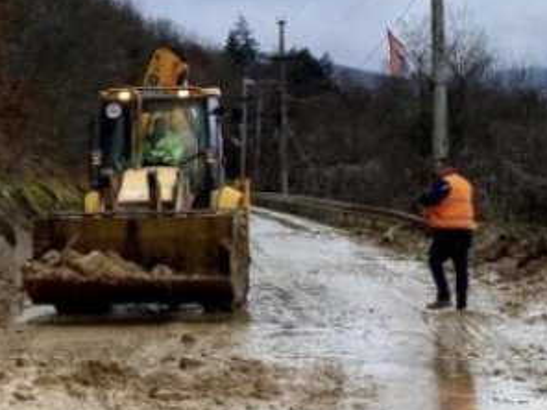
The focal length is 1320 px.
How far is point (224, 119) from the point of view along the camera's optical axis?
18.6 meters

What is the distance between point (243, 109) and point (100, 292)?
6.10 m

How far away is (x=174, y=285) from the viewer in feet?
47.4

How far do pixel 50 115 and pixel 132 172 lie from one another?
2270 cm

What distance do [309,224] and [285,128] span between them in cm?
2569

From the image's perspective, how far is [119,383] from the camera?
10.2 meters

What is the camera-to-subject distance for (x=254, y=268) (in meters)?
21.4

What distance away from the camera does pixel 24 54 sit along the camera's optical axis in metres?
39.9

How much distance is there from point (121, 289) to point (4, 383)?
4.36 m

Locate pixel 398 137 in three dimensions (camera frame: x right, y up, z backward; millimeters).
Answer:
(5609, 3086, -62379)

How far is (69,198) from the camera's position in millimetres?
37466

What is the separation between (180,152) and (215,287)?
3283mm

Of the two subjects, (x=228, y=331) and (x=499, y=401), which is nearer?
(x=499, y=401)

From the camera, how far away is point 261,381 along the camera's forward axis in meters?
10.5

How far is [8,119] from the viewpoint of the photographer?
1051 inches

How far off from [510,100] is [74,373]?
46952mm

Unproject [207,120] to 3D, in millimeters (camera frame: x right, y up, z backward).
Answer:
(-875, 1120, -17704)

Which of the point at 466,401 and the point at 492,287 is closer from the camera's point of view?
the point at 466,401

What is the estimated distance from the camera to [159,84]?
64.4 ft

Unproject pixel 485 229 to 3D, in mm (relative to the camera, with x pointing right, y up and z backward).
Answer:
(4112, -500, -27116)

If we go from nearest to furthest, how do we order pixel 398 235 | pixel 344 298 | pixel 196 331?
pixel 196 331 < pixel 344 298 < pixel 398 235

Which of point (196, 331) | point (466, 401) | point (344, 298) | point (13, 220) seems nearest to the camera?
point (466, 401)

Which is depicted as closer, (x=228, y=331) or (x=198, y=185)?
(x=228, y=331)
